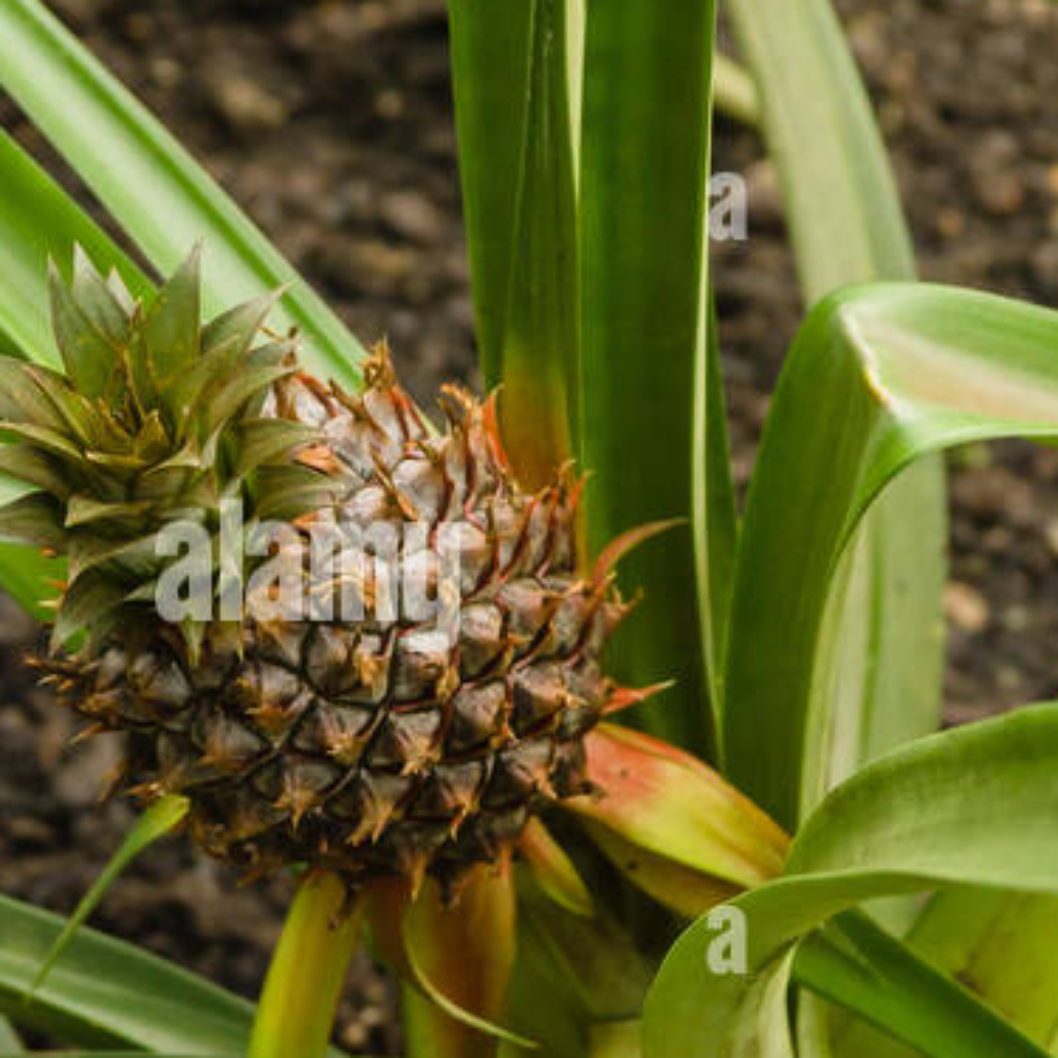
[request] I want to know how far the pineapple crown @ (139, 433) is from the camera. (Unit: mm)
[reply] It's about 1036 millimeters away.
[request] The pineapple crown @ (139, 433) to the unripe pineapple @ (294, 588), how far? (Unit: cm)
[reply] The distance is about 4.5 centimeters.
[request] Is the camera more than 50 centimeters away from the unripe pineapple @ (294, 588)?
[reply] yep
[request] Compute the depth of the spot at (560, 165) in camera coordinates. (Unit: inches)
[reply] 44.0 inches.
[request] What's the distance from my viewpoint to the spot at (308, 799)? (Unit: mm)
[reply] Close to 1065 millimeters.
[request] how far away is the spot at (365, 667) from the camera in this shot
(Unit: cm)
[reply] 104.9 centimeters or so.
